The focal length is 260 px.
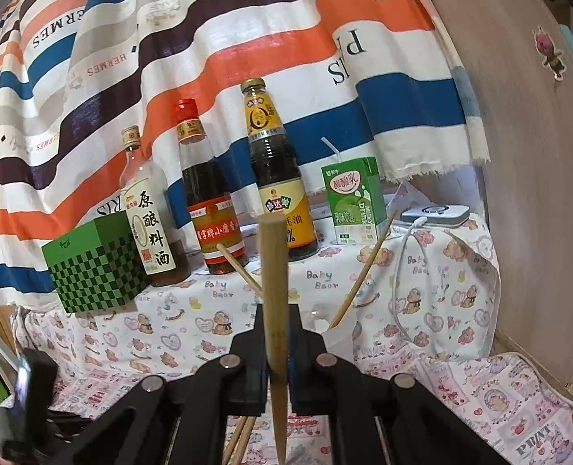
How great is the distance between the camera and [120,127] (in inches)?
14.16

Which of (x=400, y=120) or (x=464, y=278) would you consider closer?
(x=400, y=120)

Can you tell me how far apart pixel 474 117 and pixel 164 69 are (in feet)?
1.453

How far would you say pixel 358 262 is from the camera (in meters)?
0.295

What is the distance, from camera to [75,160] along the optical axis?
0.320 metres

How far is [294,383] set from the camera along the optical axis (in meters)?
0.070

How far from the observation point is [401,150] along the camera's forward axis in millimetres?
237

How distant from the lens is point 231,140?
0.331 metres

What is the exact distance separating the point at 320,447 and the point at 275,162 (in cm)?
31.5

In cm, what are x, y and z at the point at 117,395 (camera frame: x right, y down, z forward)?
(-27.6, 26.4, 28.0)

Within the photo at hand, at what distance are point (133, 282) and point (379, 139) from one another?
38.5 cm

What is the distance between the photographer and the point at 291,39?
29.2 centimetres

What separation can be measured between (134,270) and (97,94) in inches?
12.80

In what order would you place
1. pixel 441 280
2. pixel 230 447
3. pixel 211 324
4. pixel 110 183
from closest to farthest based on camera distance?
1. pixel 230 447
2. pixel 441 280
3. pixel 211 324
4. pixel 110 183

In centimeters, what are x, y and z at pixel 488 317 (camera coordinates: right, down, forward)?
(30.8, 12.2, 27.6)

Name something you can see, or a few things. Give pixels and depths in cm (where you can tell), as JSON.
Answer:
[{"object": "upright chopstick", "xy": [274, 277], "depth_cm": 7.4}, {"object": "green drink carton", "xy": [355, 202], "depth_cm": 30.5}, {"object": "green checkered box", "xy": [96, 264], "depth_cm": 28.6}, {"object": "wooden panel", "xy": [535, 174]}]

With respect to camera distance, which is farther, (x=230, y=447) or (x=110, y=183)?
(x=110, y=183)

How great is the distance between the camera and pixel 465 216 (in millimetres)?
276
